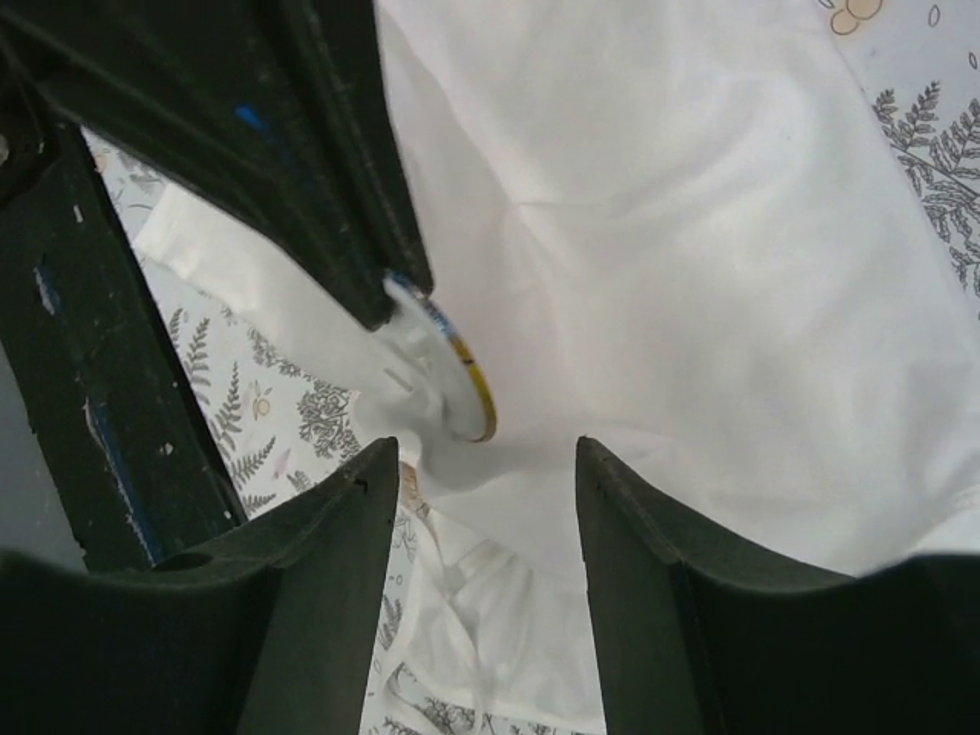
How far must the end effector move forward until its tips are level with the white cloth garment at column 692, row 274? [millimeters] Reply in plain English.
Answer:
80 millimeters.
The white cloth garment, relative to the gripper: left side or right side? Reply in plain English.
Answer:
Going by the photo, right.
